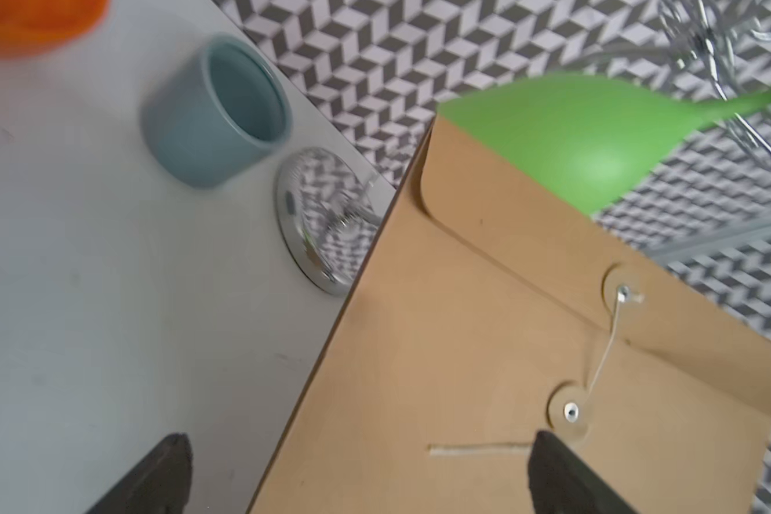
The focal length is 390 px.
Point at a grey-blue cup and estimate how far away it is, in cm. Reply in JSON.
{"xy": [215, 119], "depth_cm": 26.5}
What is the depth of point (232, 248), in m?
0.335
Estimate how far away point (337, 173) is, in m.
0.498
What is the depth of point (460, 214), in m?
0.160
